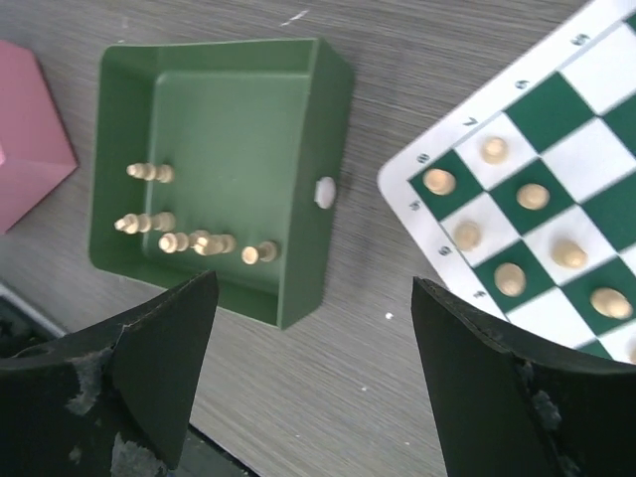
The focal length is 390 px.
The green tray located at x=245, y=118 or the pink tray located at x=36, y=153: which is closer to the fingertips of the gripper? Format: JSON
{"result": "green tray"}
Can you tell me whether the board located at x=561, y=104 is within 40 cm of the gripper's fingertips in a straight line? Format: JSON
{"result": true}
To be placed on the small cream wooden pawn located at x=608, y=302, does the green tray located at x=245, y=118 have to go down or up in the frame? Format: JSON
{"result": "down"}
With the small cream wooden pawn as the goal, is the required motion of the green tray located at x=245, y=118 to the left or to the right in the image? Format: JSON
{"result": "right"}
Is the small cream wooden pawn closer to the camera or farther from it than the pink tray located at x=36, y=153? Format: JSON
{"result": "closer"}
